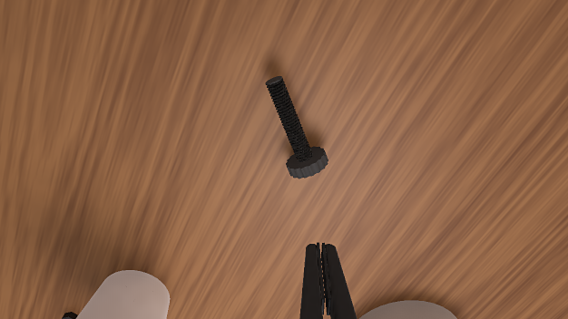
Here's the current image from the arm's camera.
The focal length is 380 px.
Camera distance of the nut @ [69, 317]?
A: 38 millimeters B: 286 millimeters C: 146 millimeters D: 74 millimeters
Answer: B: 286 millimeters
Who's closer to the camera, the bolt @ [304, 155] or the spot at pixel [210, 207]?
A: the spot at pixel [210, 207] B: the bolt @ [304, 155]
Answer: B: the bolt @ [304, 155]
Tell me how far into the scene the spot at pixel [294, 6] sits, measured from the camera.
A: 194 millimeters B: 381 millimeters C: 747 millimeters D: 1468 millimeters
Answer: A: 194 millimeters
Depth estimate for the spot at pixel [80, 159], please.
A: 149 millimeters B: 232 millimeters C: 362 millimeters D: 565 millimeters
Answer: B: 232 millimeters
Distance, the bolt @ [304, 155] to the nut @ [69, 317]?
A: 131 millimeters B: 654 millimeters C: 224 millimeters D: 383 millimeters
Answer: C: 224 millimeters
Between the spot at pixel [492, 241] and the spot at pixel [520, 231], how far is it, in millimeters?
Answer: 19 millimeters
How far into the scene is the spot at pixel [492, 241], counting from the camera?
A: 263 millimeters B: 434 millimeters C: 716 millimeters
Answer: A: 263 millimeters
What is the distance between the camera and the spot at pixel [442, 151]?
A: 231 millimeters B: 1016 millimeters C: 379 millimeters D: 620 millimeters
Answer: A: 231 millimeters
